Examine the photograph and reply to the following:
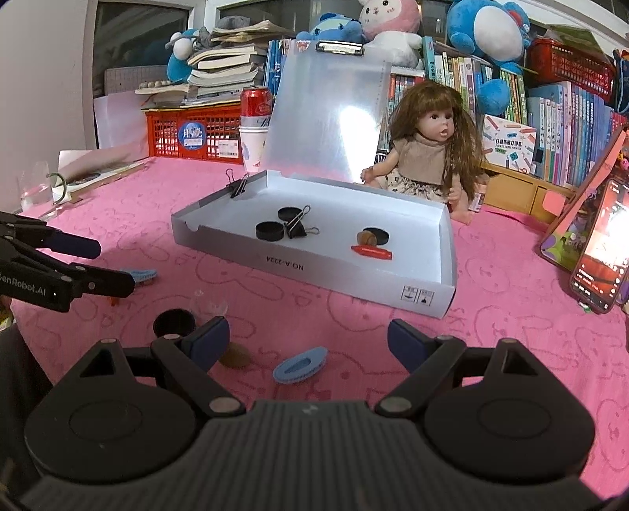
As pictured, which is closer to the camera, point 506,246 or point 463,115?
point 506,246

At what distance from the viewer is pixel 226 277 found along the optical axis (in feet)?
0.886

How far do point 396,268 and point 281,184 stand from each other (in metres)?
0.261

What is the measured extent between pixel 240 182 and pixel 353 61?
350mm

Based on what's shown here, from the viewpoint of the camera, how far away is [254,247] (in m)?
0.271

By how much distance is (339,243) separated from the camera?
337mm

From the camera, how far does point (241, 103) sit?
53.2 cm

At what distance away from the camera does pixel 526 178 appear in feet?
1.468

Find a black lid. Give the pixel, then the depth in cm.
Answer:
[173, 322], 20.5 cm

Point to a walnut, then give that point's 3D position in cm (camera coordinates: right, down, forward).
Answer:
(235, 358), at (-5.0, 7.1, 18.1)

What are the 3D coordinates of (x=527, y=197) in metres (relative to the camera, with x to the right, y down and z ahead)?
(0.430, -0.105, 0.460)

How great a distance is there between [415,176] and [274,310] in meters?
0.373

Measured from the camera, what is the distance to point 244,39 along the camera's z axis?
1.702 feet

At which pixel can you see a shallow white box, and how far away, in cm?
(314, 271), 25.8 cm

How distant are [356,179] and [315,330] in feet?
1.206

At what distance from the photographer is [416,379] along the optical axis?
0.065 m

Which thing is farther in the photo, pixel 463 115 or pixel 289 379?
pixel 463 115

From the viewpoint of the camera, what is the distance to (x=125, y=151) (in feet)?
1.943

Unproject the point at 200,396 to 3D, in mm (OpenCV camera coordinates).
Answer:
(-25, 33, 58)

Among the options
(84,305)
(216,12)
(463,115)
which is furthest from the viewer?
(216,12)
